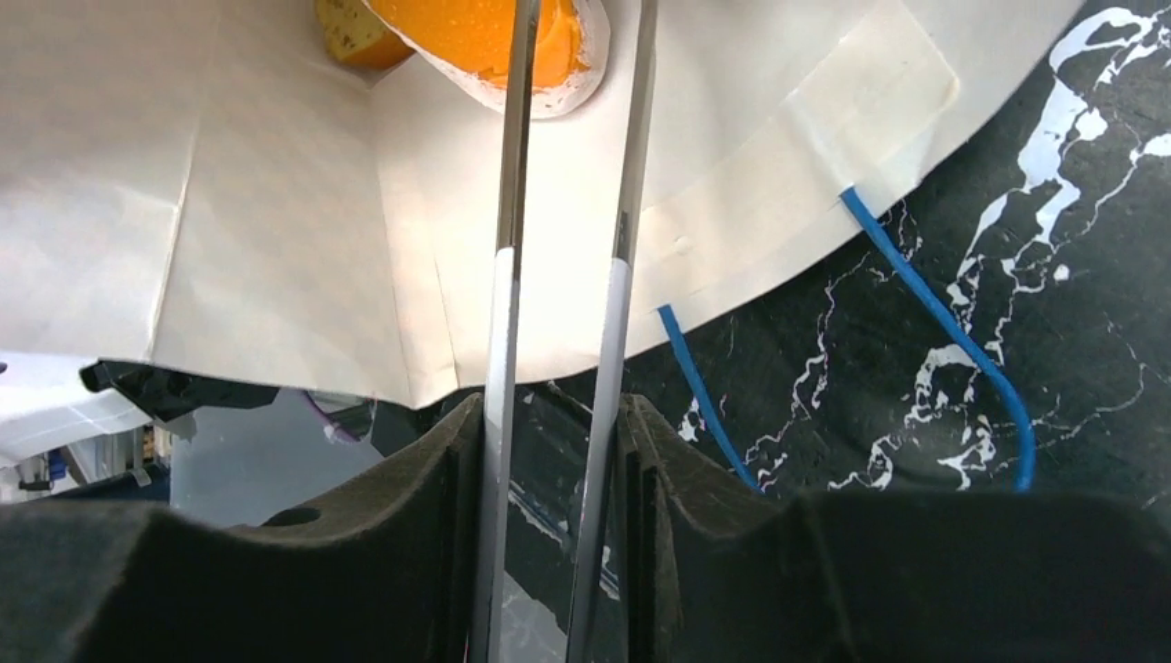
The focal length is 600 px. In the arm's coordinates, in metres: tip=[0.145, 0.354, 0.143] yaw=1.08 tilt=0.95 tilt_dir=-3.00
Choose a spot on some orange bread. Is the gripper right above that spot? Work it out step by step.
Orange bread: at (470, 28)
Where the gripper would land: (757, 341)
Gap right in the picture ~ -0.098 m
Gap up in the picture ~ 0.126 m
Picture right, in the arm's axes = (cos(yaw), sin(yaw)) = (cos(1.08), sin(1.08)) = (0.471, 0.882)
Picture up, in the arm's axes = (-sin(yaw), cos(yaw)) = (-0.882, 0.471)
Move = gap right * picture right + gap up * picture up = -0.098 * (0.471, 0.882) + 0.126 * (-0.882, 0.471) = (-0.157, -0.027) m
Target = tip + move = (0.145, 0.354) + (-0.157, -0.027) = (-0.012, 0.327) m
Length of the move = sqrt((-0.157)**2 + (-0.027)**2) = 0.159 m
Lined up (within 0.02 m)? 0.159 >= 0.02, so no
